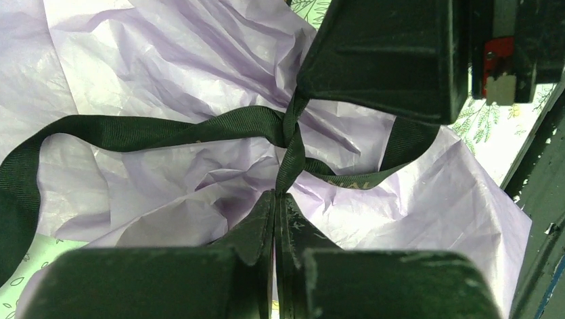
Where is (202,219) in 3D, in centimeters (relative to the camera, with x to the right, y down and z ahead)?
(-4.2, 3.2, 15.3)

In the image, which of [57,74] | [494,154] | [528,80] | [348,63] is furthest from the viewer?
[494,154]

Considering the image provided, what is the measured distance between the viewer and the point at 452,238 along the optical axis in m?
0.17

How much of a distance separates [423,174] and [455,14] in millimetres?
127

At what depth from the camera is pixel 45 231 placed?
0.16 metres

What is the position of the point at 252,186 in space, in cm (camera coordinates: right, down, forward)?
(-1.6, 1.5, 15.9)

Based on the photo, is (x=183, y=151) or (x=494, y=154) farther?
(x=494, y=154)

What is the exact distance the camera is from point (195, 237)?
0.493 ft

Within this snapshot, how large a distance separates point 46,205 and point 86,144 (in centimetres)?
3.9

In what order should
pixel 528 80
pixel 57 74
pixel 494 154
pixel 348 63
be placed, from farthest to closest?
pixel 494 154 > pixel 57 74 > pixel 348 63 > pixel 528 80

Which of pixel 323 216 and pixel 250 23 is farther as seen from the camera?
pixel 323 216

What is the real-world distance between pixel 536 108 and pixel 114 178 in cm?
31.8

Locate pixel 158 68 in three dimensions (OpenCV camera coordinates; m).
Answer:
(-0.065, -0.047, 0.151)

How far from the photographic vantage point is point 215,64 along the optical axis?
6.37 inches

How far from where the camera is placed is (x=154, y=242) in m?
0.15

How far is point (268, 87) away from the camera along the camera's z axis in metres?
0.16

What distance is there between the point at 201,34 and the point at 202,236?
0.11m

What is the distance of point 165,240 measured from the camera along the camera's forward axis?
0.15 m

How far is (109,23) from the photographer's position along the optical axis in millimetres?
153

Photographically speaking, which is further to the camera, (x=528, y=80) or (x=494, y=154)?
(x=494, y=154)

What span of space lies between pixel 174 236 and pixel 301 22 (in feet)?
0.43

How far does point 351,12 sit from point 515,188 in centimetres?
21.8

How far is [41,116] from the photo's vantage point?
0.16 m
